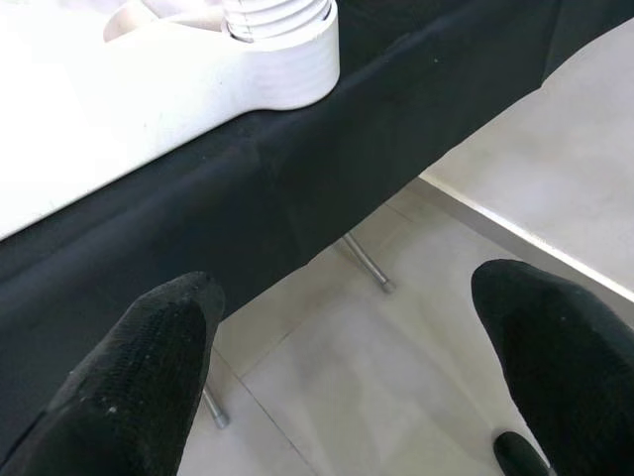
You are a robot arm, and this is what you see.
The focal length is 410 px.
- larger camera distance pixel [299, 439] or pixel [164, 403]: Pixel [299, 439]
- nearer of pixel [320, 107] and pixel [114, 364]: Pixel [114, 364]
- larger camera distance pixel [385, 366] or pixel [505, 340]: Pixel [385, 366]
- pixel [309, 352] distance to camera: 0.944 m
